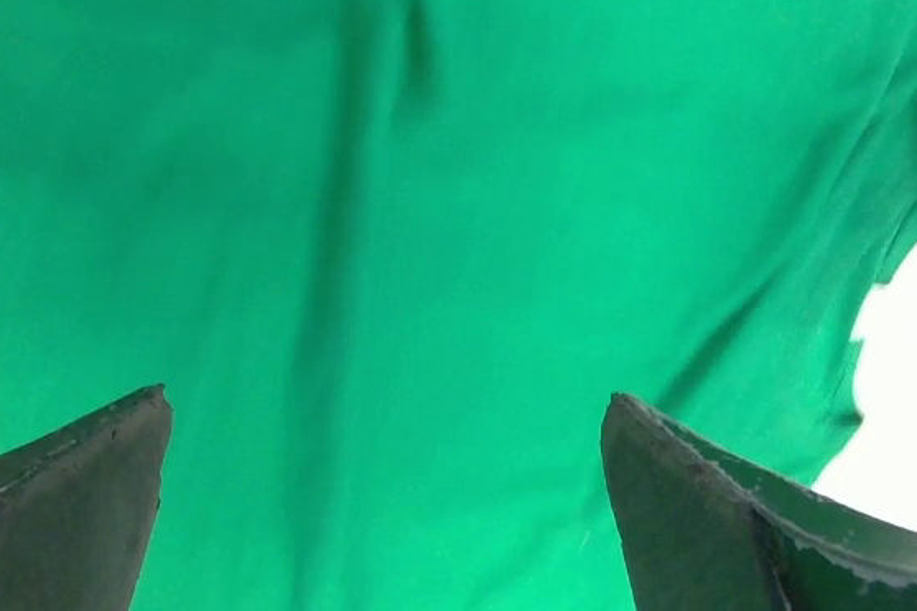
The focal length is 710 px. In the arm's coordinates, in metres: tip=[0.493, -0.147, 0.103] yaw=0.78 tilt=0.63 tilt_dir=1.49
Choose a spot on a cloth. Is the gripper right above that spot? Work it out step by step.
Cloth: at (410, 165)
Going straight down, the gripper lands at: (254, 253)
Gap right in the image ≈ 0.054 m
Gap up in the image ≈ 0.021 m
Image right, in the arm's axes = (cos(yaw), sin(yaw)) = (cos(0.78), sin(0.78)) = (0.711, 0.703)
Image up, in the arm's axes = (-sin(yaw), cos(yaw)) = (-0.703, 0.711)
Move = gap right * image right + gap up * image up = 0.054 * (0.711, 0.703) + 0.021 * (-0.703, 0.711) = (0.024, 0.053) m
Goal = tip + move = (0.493, -0.147) + (0.024, 0.053) = (0.517, -0.094) m
Length of the move = sqrt(0.024^2 + 0.053^2) = 0.058 m
Lined up (within 0.02 m)? 0.058 >= 0.02, so no
